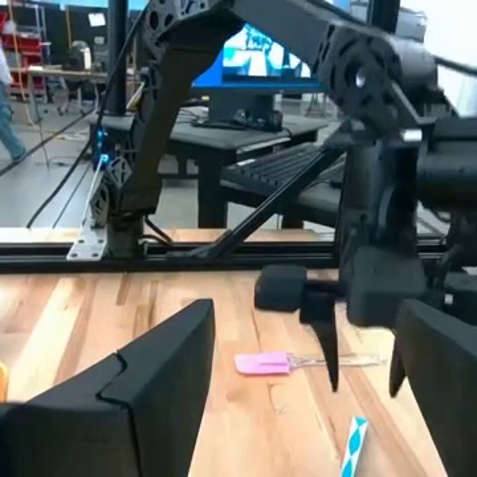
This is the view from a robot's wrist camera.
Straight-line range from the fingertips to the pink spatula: 15 inches.
